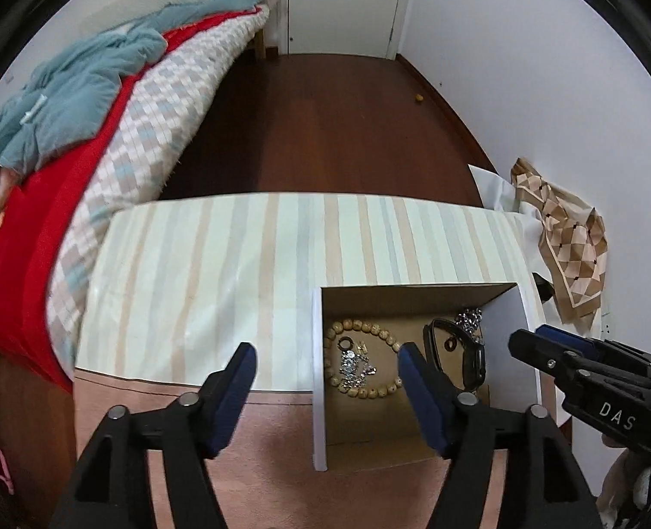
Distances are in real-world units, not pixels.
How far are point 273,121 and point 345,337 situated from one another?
3.826ft

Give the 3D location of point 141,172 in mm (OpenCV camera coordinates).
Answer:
(-282, -145, 317)

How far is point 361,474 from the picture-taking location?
17.3 centimetres

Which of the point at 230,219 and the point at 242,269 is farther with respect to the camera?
the point at 230,219

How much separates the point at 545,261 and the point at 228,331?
82.3 centimetres

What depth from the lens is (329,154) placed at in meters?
0.998

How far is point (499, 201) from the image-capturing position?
2.163 ft

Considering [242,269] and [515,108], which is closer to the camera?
[242,269]

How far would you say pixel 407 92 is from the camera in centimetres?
136.3

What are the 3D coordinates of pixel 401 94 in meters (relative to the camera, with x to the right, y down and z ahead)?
(0.465, -1.058, 1.339)

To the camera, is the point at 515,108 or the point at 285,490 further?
the point at 515,108

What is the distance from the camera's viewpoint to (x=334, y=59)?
156.3 centimetres

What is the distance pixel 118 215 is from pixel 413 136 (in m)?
1.225

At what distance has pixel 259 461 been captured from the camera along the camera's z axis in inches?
6.83

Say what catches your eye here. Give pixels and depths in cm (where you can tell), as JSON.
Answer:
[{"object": "striped cloth", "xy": [238, 251], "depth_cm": 26.0}, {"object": "silver chain bracelet", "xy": [468, 317]}, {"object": "wooden bead bracelet", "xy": [366, 328]}, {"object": "open cardboard box", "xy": [318, 372], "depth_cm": 14.9}, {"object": "small dark ring", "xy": [451, 344]}]

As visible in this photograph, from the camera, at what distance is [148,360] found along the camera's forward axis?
0.657 feet

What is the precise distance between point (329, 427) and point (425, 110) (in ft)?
5.262

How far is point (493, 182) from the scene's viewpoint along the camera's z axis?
2.327ft
